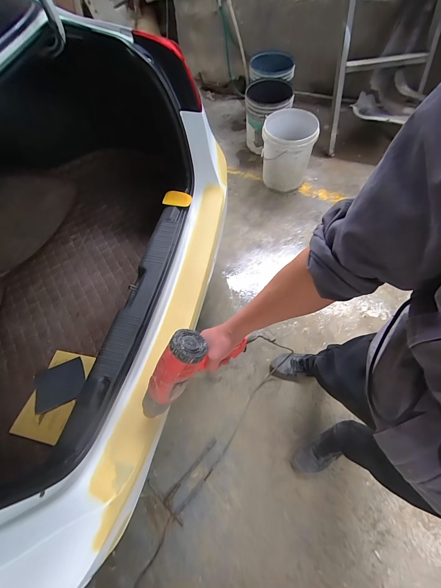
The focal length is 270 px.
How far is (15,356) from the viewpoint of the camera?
32.88 inches

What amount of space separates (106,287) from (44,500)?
0.60 m

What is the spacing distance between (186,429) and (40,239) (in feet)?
3.31

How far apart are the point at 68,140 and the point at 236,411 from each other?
4.498ft

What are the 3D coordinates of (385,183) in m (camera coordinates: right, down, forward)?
(0.154, -0.103, 0.256)

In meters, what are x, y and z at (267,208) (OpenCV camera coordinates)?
(0.318, -0.572, 1.845)

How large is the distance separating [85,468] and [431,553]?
1.28 meters

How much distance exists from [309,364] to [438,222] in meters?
1.09

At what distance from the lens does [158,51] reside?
2.618 ft

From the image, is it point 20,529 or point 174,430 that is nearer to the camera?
point 20,529

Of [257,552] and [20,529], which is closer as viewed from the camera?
[20,529]

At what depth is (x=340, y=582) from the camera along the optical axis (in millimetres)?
947

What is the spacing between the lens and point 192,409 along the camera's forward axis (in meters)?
1.25

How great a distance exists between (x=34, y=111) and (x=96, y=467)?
121.1 centimetres

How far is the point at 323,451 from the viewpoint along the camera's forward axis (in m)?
1.10

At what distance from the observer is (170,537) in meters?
1.01

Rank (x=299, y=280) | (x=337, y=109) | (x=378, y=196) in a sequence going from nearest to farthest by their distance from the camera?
(x=378, y=196) < (x=299, y=280) < (x=337, y=109)

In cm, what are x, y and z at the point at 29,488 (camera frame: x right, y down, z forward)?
(-33.1, 33.6, 47.5)

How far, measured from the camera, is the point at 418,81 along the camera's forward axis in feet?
5.89

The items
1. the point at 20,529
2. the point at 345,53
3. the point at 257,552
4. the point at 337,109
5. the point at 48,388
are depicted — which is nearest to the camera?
the point at 20,529

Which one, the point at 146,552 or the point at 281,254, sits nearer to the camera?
the point at 146,552

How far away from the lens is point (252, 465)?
1.15m

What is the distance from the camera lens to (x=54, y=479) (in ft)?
1.68
